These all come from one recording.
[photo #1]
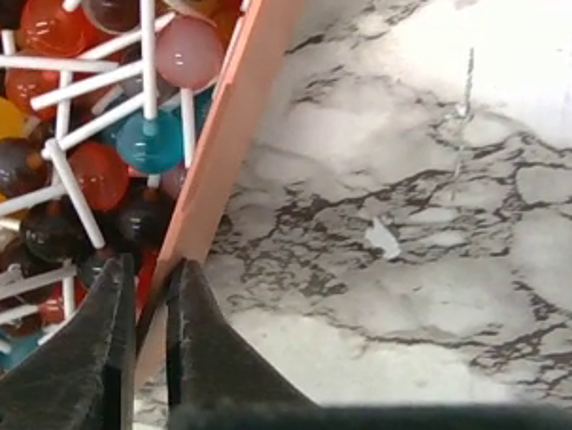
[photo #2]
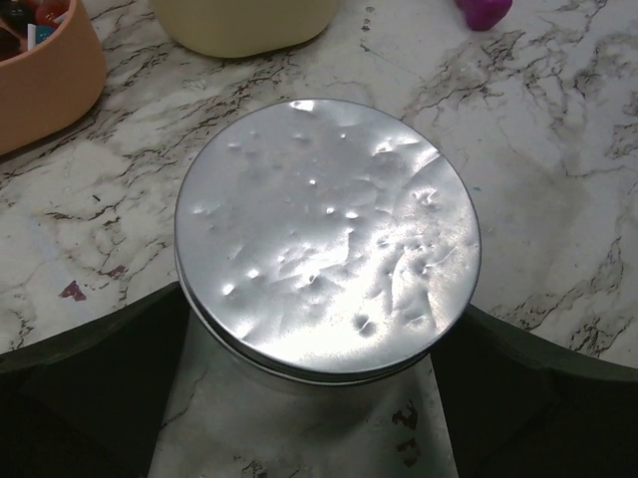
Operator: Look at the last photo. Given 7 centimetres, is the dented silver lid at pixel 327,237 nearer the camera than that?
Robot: no
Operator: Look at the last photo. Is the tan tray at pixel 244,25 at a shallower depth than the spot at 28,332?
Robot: no
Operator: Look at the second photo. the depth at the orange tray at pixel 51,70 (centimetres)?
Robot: Around 14.8 centimetres.
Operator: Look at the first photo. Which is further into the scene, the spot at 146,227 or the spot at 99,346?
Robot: Probably the spot at 146,227.
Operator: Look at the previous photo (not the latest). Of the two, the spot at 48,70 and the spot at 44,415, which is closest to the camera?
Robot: The spot at 44,415, by the look of it.
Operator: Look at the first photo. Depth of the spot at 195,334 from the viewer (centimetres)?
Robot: Its depth is about 10.5 centimetres.
